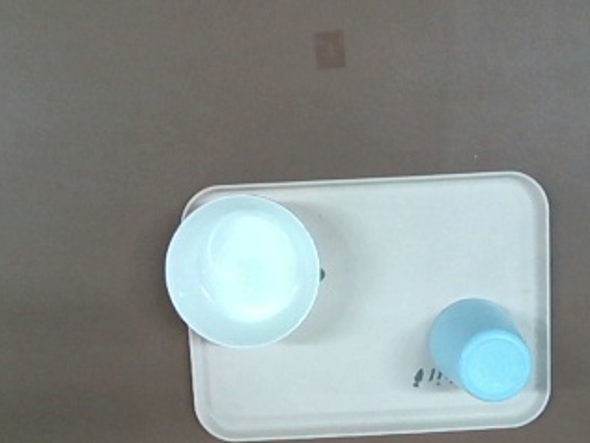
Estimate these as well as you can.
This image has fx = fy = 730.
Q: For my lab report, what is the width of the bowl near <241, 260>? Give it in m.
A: Something like 0.118 m.
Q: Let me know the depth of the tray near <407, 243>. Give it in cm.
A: The tray near <407, 243> sits about 60.9 cm away.
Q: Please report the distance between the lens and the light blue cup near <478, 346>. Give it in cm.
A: I'd estimate 52.1 cm.
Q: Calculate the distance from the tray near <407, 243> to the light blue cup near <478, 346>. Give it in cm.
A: Close to 12.3 cm.
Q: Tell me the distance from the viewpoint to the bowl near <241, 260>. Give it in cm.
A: 59.2 cm.
